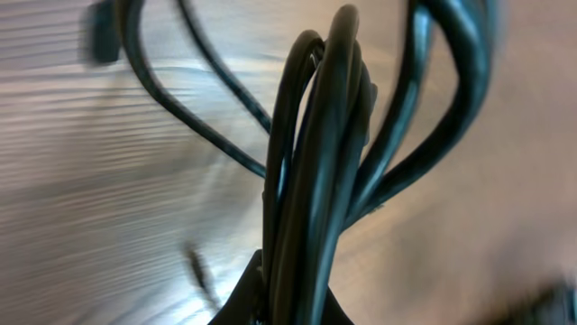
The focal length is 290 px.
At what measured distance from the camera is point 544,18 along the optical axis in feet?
1.298

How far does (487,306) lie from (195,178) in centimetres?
42.0

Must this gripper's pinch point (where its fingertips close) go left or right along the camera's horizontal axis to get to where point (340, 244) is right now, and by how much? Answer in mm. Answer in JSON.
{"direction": "right", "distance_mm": 51}

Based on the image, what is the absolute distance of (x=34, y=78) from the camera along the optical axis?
0.602ft

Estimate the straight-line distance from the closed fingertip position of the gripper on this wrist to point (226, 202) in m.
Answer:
0.152

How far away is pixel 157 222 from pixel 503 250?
43.7 cm

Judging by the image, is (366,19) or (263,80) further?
(366,19)

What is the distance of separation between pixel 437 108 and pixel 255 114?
0.698ft

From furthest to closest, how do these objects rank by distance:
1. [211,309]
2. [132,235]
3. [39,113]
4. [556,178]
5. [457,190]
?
[556,178] > [457,190] > [211,309] > [132,235] > [39,113]

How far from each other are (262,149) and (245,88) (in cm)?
5.2

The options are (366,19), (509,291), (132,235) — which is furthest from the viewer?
(509,291)

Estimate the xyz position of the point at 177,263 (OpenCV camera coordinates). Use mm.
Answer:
(-87, 78, 226)

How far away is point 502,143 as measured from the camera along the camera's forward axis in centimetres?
37.9

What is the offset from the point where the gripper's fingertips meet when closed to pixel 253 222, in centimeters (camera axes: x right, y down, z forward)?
(-2.9, 1.7, 15.4)

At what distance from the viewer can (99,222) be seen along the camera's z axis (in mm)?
203

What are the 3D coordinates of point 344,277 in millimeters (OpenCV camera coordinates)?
(55, 114, 292)

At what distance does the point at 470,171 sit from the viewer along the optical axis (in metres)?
0.357

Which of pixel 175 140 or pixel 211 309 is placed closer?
pixel 175 140

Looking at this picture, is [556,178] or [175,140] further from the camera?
[556,178]

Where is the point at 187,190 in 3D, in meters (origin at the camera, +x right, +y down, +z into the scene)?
(-0.079, 0.021, 0.225)

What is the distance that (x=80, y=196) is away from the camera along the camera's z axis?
19.8cm

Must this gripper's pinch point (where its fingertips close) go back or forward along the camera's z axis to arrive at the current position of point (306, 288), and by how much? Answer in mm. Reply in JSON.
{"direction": "back", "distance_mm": 32}

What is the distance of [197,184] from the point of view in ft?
0.750

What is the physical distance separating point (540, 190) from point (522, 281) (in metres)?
0.134

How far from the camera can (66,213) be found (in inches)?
7.68

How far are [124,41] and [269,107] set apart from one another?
114 millimetres

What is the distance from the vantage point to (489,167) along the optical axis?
14.62 inches
